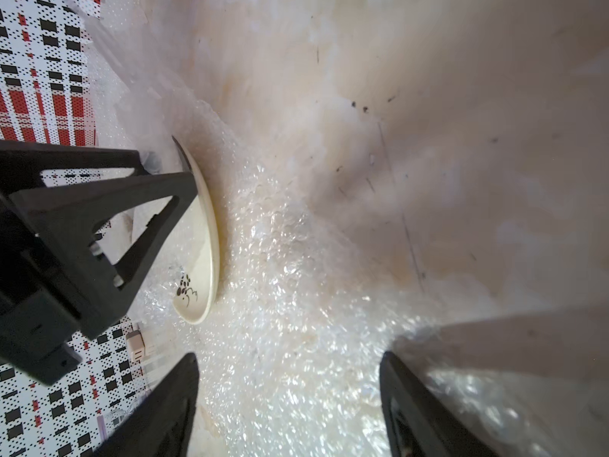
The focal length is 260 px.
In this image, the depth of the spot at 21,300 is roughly 90 mm.
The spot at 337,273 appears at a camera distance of 116 mm.
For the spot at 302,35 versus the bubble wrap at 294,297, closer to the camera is the spot at 302,35.
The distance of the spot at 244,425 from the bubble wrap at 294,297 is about 134 mm.
